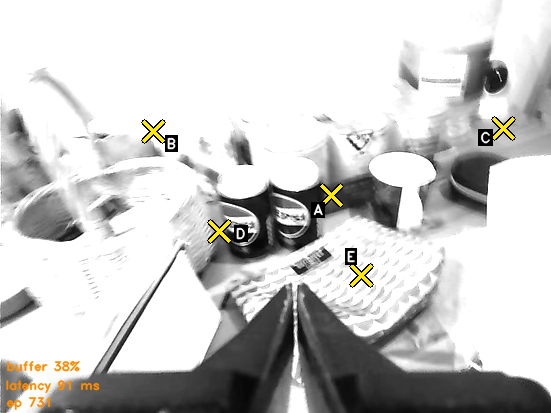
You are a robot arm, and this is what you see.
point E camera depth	43.8 cm
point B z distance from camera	59.0 cm
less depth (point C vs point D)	point D
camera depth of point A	57.9 cm
